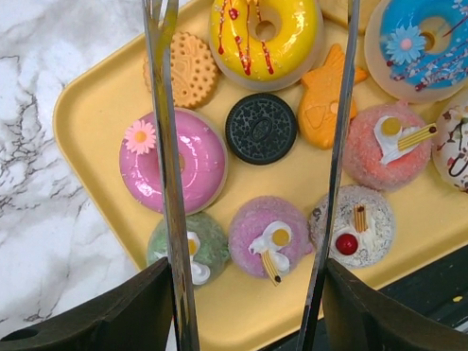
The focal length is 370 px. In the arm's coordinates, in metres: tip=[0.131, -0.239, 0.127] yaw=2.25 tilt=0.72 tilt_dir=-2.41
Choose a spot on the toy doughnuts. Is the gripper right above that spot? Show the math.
Toy doughnuts: pixel (264, 31)
Where the gripper would land: (260, 229)
Offset right in the image ≈ 0.002 m
Offset up in the image ≈ 0.122 m
Image right, in the arm's axes = (cos(yaw), sin(yaw)) = (cos(2.25), sin(2.25)) = (-0.628, 0.778)
Image up, in the arm's axes = (-sin(yaw), cos(yaw)) = (-0.778, -0.628)
Move = offset right * image right + offset up * image up = 0.002 * (-0.628, 0.778) + 0.122 * (-0.778, -0.628) = (-0.096, -0.075) m
Goal = tip + move = (0.131, -0.239) + (-0.096, -0.075) = (0.035, -0.314) m
Length of the move = sqrt((-0.096)^2 + (-0.075)^2) = 0.122 m
Lined up (within 0.02 m)? 0.122 >= 0.02, so no
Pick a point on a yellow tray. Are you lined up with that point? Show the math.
Yellow tray: pixel (102, 94)
Where the gripper would land: (260, 229)
Offset right in the image ≈ -0.109 m
Offset up in the image ≈ 0.088 m
Image right, in the arm's axes = (cos(yaw), sin(yaw)) = (cos(2.25), sin(2.25)) = (-0.628, 0.778)
Image up, in the arm's axes = (-sin(yaw), cos(yaw)) = (-0.778, -0.628)
Move = offset right * image right + offset up * image up = -0.109 * (-0.628, 0.778) + 0.088 * (-0.778, -0.628) = (0.000, -0.140) m
Goal = tip + move = (0.131, -0.239) + (0.000, -0.140) = (0.131, -0.379) m
Length of the move = sqrt(0.000^2 + (-0.140)^2) = 0.140 m
Lined up (within 0.02 m)? 0.140 >= 0.02, so no
